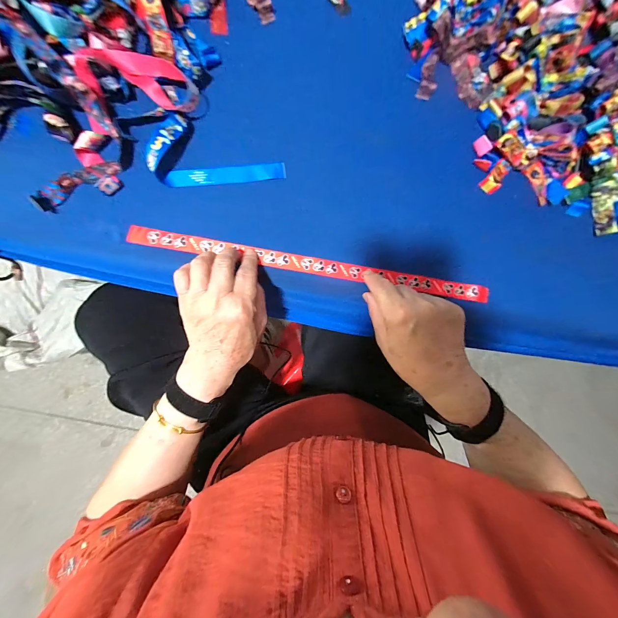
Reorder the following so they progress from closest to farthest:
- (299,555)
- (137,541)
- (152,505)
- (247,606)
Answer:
1. (247,606)
2. (299,555)
3. (137,541)
4. (152,505)

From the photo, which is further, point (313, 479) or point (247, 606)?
point (313, 479)

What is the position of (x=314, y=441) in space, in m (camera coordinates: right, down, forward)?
(0.005, 0.133, 0.279)

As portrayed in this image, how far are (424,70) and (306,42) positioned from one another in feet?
0.529

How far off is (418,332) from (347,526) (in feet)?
0.569

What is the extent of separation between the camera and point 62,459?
40.41 inches

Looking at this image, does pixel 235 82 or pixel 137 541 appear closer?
pixel 137 541

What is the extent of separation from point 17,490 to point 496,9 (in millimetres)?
1774

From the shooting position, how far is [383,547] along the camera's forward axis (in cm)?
20.3

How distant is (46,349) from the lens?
0.742 metres

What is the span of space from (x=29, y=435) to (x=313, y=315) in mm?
1294

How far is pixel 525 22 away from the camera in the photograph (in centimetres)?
35.3

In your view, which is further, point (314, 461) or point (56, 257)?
point (56, 257)

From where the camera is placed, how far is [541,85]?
0.363 metres

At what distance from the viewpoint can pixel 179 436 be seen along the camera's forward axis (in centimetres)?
30.6

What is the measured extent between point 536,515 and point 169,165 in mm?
484

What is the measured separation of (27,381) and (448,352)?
1354 mm

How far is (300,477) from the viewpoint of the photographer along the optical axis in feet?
0.774

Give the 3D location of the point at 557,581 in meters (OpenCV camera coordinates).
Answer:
(0.159, 0.174, 0.178)

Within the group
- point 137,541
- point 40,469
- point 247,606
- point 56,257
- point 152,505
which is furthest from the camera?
point 40,469

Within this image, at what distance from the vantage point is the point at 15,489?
100.8 centimetres

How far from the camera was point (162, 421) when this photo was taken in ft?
0.997

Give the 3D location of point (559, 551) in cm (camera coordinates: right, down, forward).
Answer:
(17.1, 16.6, 19.0)
